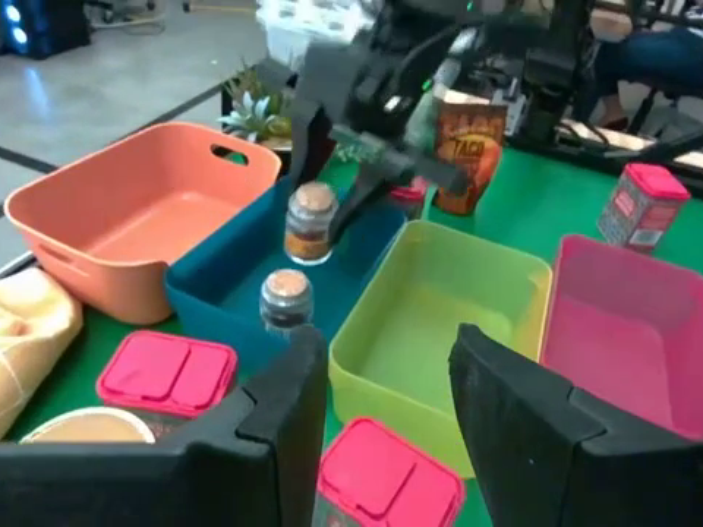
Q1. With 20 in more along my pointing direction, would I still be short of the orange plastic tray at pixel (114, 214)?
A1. No.

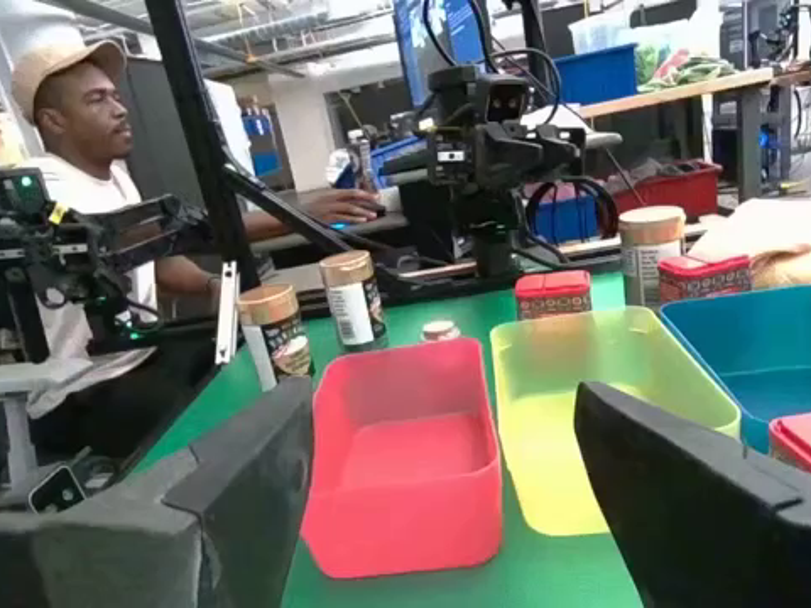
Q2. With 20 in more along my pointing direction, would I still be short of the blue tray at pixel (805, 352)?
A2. No.

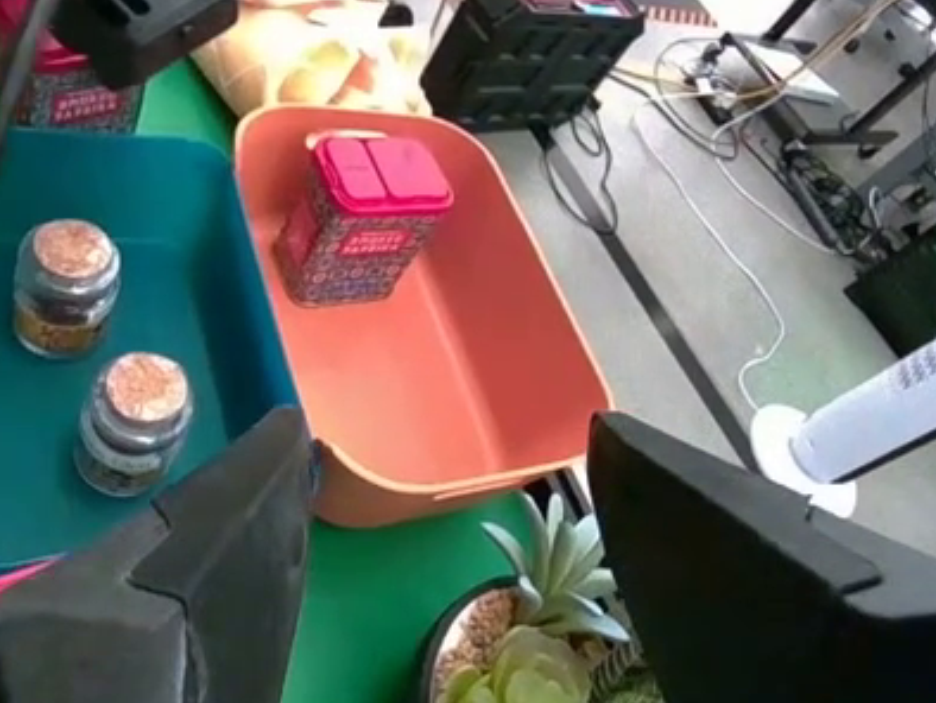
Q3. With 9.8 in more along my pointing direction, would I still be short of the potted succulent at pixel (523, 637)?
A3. No.

